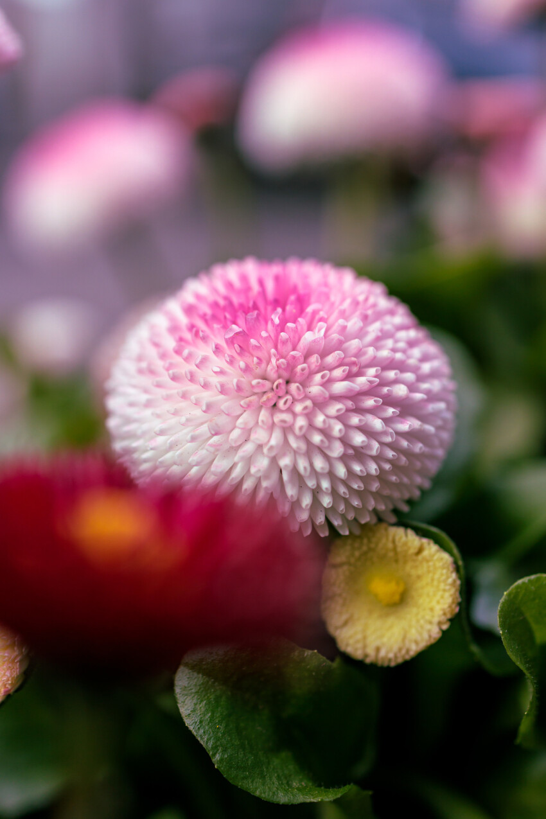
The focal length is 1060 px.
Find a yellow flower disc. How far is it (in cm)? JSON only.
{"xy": [388, 594], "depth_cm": 12.4}
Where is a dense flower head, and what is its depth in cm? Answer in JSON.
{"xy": [286, 394], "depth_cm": 11.8}
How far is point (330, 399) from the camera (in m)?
0.117
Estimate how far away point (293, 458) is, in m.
0.114
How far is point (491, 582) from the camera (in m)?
0.152
